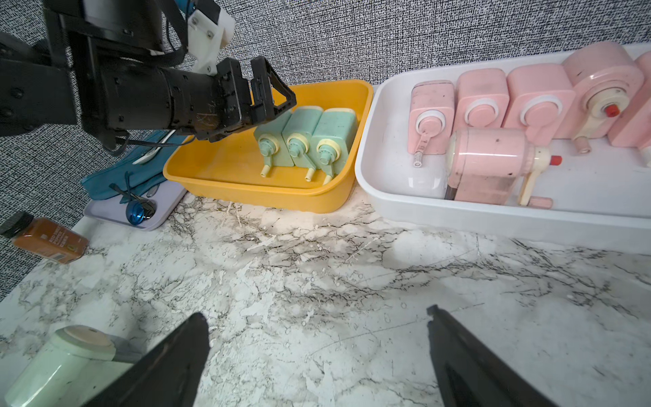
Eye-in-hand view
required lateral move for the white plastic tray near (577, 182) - right
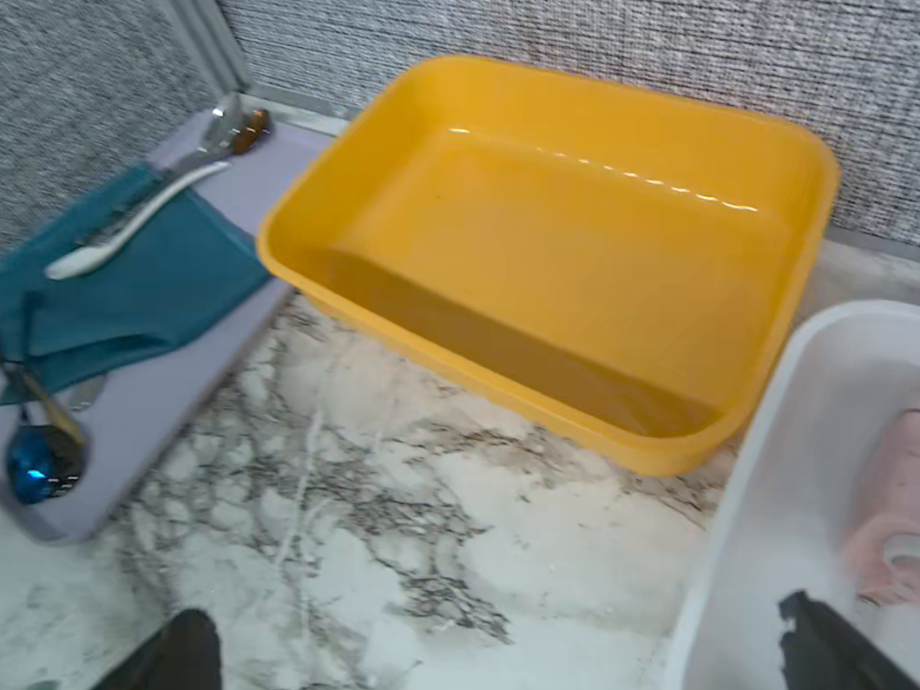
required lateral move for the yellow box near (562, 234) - right
